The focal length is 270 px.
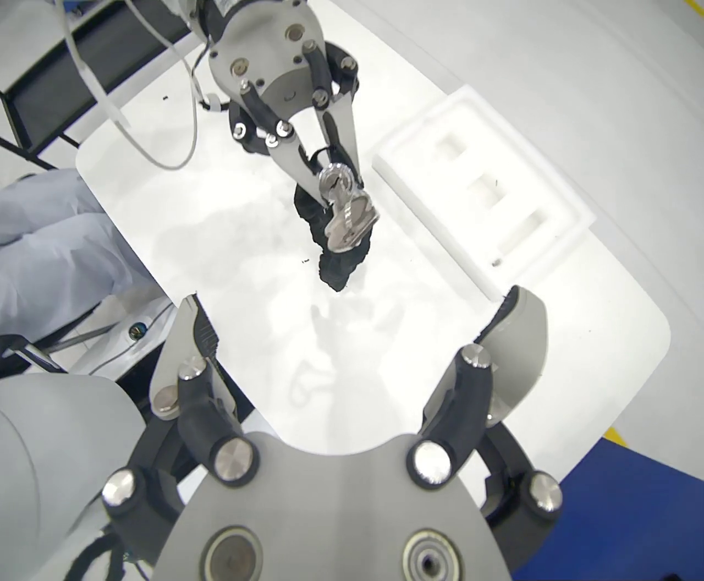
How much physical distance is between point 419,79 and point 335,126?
1.450ft

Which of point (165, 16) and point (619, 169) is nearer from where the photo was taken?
point (165, 16)

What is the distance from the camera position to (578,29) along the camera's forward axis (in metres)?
1.161

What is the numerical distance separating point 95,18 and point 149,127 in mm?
792

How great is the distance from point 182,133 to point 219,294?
1.002ft

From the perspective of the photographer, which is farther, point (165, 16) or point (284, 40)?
point (165, 16)

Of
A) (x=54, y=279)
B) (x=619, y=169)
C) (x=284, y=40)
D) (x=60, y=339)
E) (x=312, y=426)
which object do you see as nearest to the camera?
(x=284, y=40)

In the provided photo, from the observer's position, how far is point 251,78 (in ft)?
0.506

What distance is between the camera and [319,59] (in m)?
0.146

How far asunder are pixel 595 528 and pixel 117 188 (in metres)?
0.938

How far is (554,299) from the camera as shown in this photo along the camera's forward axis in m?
0.406

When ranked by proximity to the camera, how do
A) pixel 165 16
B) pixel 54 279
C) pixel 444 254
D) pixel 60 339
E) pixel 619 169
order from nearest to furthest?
pixel 444 254
pixel 54 279
pixel 60 339
pixel 165 16
pixel 619 169

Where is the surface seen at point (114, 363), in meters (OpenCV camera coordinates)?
(-0.580, 0.217, 0.636)

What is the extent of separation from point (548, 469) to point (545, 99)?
1.459 meters

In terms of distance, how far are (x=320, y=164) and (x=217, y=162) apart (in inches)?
15.19

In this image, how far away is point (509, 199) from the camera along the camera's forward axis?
0.399 metres

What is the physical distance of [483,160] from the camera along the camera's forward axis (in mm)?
407

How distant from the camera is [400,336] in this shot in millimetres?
405

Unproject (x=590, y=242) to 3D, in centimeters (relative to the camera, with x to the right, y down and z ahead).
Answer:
(41.5, -5.9, 41.4)

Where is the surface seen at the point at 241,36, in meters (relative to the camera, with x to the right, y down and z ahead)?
(-0.062, -0.148, 0.152)

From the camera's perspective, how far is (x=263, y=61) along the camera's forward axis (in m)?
0.152

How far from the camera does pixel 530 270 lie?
14.86 inches

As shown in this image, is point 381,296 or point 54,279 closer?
point 381,296
